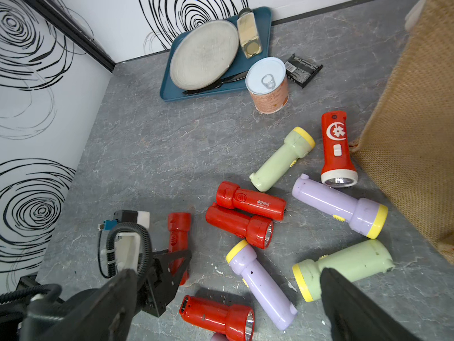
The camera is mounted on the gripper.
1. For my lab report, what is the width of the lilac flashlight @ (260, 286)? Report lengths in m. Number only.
0.036
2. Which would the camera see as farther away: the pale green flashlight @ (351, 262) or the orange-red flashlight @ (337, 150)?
orange-red flashlight
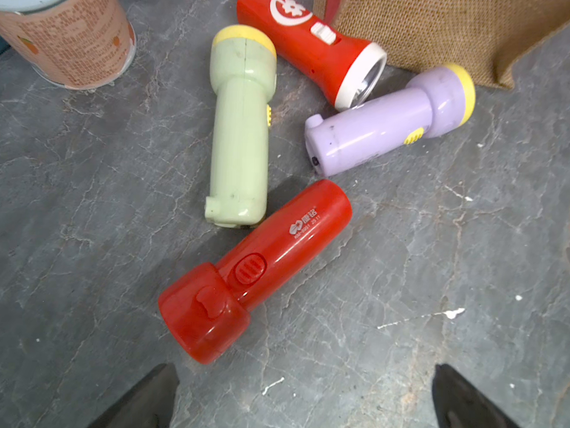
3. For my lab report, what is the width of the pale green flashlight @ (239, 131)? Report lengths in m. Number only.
0.035
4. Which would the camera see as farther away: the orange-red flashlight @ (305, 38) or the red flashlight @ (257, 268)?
orange-red flashlight
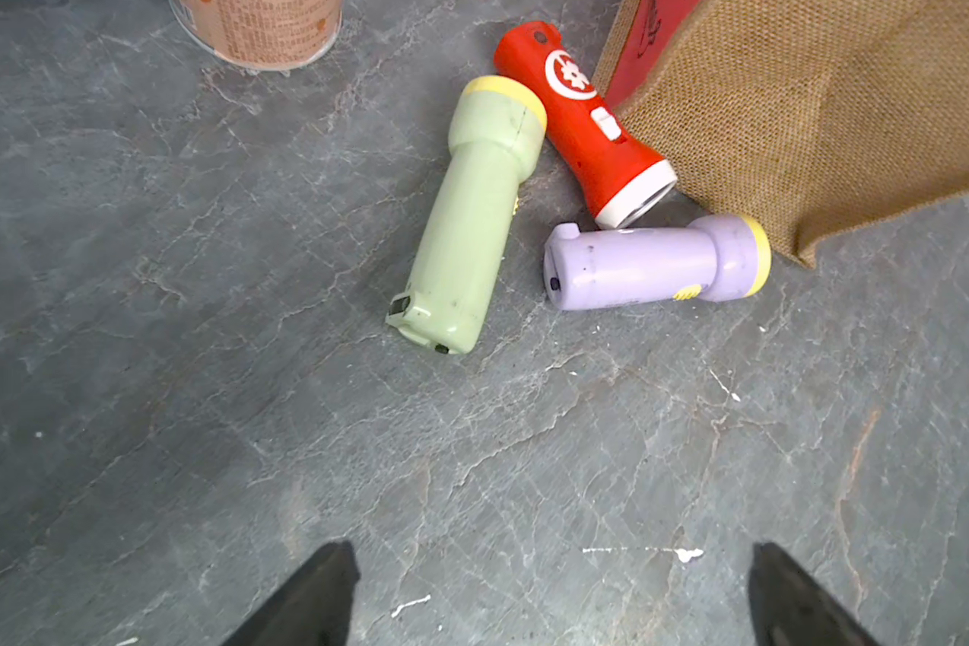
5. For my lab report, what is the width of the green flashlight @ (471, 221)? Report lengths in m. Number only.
0.035
